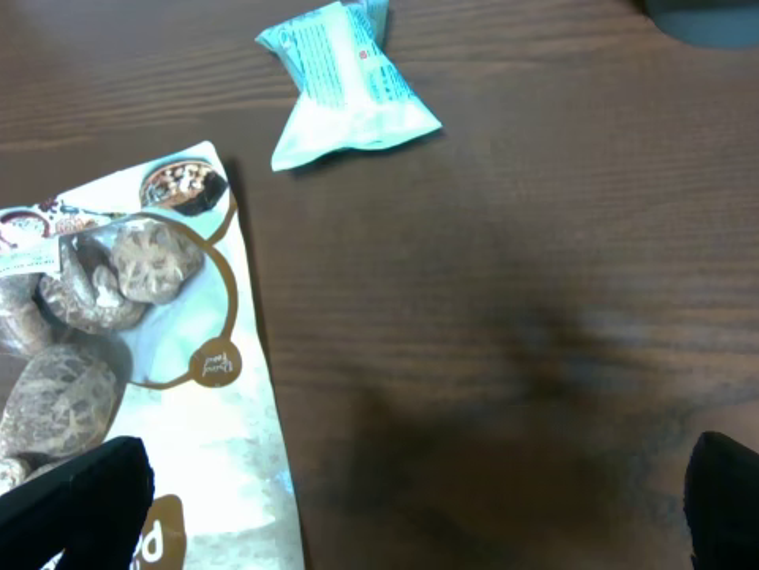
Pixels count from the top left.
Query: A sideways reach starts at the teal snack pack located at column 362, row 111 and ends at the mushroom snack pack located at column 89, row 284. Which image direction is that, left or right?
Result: left
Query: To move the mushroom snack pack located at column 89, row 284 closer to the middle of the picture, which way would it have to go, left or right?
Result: right
